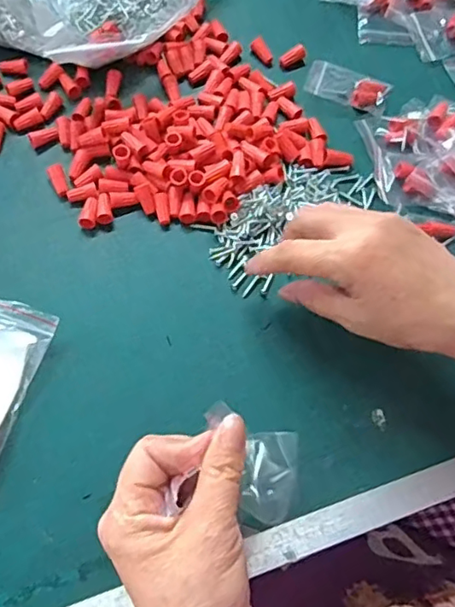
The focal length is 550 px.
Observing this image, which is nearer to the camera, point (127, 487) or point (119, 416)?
point (127, 487)

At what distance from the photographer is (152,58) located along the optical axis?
444 millimetres

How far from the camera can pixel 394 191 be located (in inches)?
16.78

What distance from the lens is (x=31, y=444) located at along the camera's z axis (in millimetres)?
332

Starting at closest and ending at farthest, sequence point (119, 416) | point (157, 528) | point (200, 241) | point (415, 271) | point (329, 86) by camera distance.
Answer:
point (157, 528) → point (415, 271) → point (119, 416) → point (200, 241) → point (329, 86)

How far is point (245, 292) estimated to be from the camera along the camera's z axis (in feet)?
1.275

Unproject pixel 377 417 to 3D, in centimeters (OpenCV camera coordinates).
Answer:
(9.5, 7.2, 37.0)

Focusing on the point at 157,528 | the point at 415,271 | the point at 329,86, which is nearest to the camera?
the point at 157,528

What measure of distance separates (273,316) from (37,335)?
6.16 inches

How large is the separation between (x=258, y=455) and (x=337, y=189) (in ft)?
0.720

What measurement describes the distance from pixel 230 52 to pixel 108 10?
0.344 feet

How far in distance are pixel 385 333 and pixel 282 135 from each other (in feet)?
0.604

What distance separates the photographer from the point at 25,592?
12.13 inches

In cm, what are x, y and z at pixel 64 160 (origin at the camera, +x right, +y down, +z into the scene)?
(-12.6, -11.0, 41.1)

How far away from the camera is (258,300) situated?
38.7 centimetres

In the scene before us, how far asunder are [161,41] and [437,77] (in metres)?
0.239

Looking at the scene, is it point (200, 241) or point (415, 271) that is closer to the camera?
point (415, 271)

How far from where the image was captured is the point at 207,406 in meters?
0.364

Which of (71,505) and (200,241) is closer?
(71,505)

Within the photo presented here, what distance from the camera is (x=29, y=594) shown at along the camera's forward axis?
12.13 inches

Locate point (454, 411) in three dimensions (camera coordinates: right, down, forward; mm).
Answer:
(146, 69, 377)

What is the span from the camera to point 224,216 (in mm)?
389

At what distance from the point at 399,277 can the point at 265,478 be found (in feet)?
0.415
